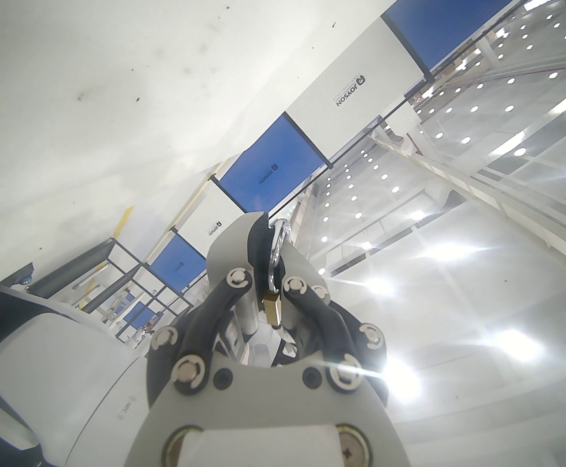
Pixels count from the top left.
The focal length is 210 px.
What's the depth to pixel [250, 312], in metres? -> Along the camera's viewing axis, pixel [250, 312] is 0.10 m out.
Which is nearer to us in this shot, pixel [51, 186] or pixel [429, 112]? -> Of pixel [429, 112] and pixel [51, 186], the one nearer the lens is pixel [51, 186].
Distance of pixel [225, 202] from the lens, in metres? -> The depth of pixel [225, 202] is 3.70 m.
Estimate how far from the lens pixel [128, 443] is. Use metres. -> The camera sees pixel [128, 443] at a depth of 0.31 m.
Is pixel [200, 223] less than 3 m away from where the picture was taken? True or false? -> false
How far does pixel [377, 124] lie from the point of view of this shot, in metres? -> From where the picture was taken, pixel [377, 124] is about 2.67 m away.
